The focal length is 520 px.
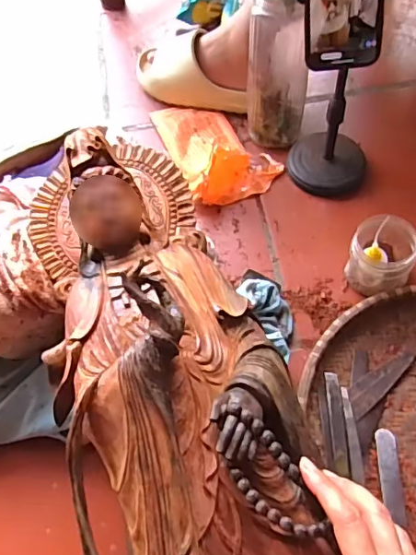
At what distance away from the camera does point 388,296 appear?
627 mm

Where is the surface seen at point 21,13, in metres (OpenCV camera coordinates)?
(-0.361, -0.511, 0.995)

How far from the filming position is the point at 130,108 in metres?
0.86

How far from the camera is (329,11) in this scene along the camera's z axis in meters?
0.56

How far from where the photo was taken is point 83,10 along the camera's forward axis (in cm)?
100.5

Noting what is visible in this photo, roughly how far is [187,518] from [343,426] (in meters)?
0.29

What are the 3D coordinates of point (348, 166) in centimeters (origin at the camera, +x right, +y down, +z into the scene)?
(20.2, -16.0, 75.1)

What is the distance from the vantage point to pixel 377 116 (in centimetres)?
86.2

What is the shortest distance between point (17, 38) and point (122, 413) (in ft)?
2.81

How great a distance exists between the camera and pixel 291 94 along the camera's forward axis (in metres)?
0.77

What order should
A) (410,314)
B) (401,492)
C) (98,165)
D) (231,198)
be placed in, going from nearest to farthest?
1. (98,165)
2. (401,492)
3. (410,314)
4. (231,198)

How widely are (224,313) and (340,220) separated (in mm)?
342

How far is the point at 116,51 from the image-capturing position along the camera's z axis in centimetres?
93.1

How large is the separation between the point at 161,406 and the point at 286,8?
19.73 inches

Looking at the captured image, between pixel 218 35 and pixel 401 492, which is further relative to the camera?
pixel 218 35

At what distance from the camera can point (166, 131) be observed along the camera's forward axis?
0.81m

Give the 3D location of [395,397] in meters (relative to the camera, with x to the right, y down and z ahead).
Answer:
(0.214, 0.137, 0.594)

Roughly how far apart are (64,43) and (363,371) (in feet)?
2.55

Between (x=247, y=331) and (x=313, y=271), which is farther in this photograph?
(x=313, y=271)

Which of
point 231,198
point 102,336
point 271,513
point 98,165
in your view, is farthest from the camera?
point 231,198

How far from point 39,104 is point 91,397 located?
0.67m

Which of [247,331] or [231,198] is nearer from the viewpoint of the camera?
[247,331]

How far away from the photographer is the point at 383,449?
0.56 metres
